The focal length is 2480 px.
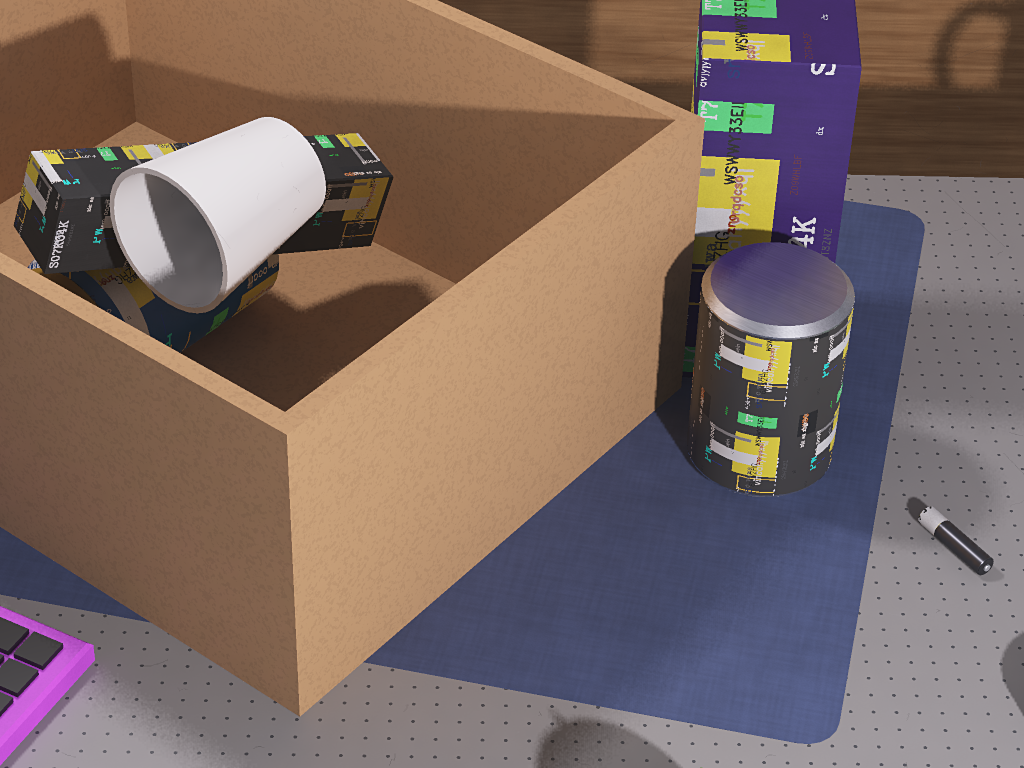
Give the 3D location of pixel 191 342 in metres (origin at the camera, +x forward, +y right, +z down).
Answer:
(1.288, -0.166, -0.022)

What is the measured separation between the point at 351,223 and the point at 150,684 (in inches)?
10.97

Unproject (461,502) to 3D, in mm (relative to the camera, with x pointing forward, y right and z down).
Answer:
(1163, -24, 55)

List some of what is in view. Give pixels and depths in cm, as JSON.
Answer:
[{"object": "box", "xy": [771, 128], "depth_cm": 120.9}, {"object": "can", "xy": [769, 368], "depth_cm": 118.5}]

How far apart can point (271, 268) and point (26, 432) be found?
205 mm

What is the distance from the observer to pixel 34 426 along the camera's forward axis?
1.143 meters

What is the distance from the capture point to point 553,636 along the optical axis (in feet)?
3.827

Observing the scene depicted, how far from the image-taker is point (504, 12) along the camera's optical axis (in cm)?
172.1

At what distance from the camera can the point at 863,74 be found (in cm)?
175.4

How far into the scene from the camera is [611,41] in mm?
1737

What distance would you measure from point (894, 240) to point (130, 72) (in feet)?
1.491

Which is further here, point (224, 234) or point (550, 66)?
point (550, 66)

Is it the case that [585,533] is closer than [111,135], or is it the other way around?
[585,533]

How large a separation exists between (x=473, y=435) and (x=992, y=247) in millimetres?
405

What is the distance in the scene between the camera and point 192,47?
140.7cm

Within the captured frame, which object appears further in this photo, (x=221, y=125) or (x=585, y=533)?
(x=221, y=125)

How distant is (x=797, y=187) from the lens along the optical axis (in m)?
1.230

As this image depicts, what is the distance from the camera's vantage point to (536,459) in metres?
1.207
